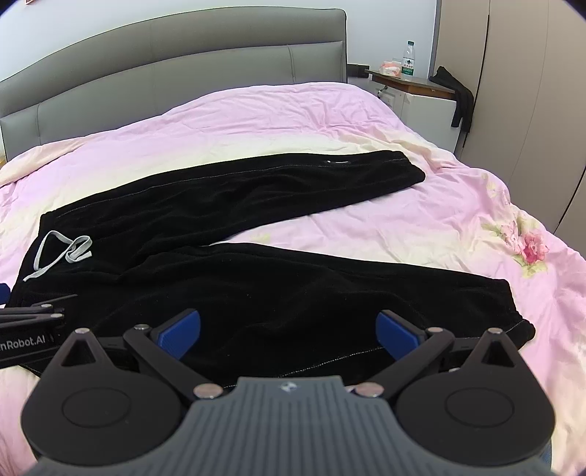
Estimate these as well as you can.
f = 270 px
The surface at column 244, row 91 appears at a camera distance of 0.850 meters.
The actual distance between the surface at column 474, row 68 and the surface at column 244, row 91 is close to 1.462 meters.
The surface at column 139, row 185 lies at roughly 0.531 meters from the camera.
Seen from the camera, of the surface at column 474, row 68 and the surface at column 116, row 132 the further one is the surface at column 474, row 68.
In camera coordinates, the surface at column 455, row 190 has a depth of 0.533 meters.
